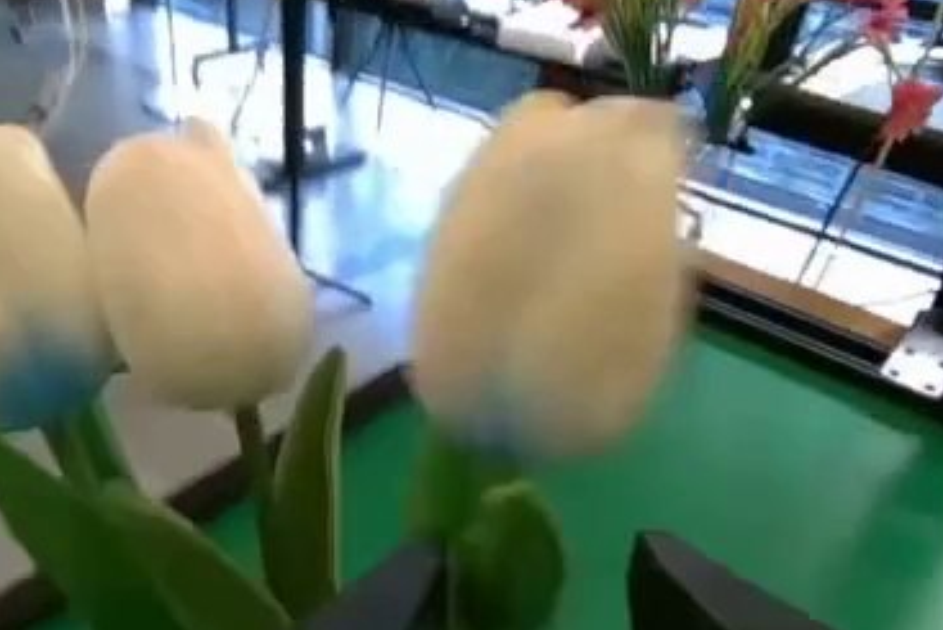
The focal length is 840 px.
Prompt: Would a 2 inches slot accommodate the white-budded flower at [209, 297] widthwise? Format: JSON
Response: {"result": true}

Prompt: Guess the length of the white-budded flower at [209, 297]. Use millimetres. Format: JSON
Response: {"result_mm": 44}

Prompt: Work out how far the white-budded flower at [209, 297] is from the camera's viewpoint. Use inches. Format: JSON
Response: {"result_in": 4.8}

